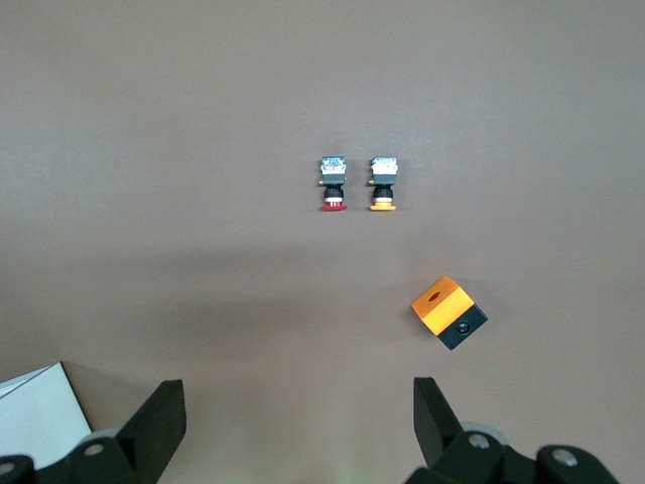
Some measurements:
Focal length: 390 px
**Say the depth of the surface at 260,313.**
62.7 centimetres

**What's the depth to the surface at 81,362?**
64.2 centimetres

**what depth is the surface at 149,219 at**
60.8 centimetres

